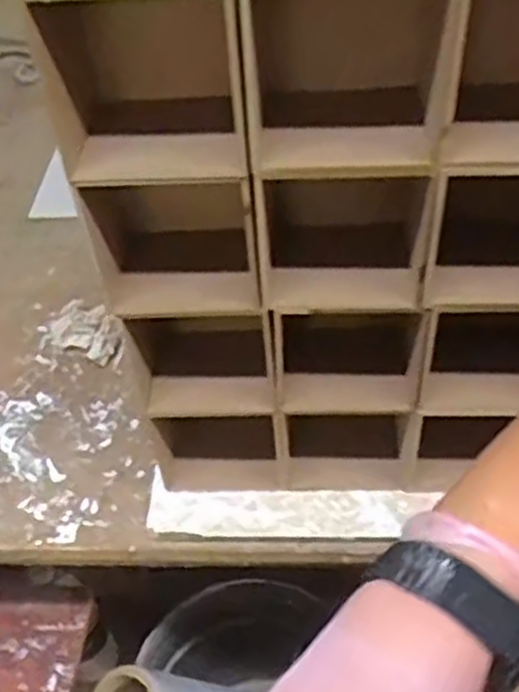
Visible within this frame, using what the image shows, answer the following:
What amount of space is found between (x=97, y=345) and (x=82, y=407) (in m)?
0.080

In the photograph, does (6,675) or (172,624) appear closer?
(6,675)

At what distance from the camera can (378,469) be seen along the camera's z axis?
70.7cm

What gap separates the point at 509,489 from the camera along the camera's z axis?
312 mm

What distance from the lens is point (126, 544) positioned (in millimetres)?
685

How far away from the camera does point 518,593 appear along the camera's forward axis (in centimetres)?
29.0

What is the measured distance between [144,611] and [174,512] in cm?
66.4

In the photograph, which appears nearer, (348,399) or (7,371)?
(348,399)

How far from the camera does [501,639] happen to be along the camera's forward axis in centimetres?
27.3

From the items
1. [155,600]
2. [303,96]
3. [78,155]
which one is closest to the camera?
[78,155]

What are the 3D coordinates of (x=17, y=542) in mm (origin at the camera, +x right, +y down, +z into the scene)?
(-221, 180, 696)

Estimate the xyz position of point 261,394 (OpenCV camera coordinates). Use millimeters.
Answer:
(1, 40, 626)

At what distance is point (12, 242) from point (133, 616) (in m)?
0.665

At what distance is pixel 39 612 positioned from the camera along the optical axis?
2.766 feet

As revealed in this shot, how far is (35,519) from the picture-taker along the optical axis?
28.02 inches

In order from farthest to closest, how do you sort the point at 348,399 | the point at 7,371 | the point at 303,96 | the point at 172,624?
the point at 172,624 → the point at 7,371 → the point at 348,399 → the point at 303,96

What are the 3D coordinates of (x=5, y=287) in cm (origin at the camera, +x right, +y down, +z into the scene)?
(-31.5, -7.3, 96.1)

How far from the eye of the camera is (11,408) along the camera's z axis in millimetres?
810

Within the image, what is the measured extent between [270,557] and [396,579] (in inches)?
15.74

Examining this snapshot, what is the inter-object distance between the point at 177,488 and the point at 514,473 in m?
0.454

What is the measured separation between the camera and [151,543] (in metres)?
0.685

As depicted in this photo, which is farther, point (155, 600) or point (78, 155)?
point (155, 600)

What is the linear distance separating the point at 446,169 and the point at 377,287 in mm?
116
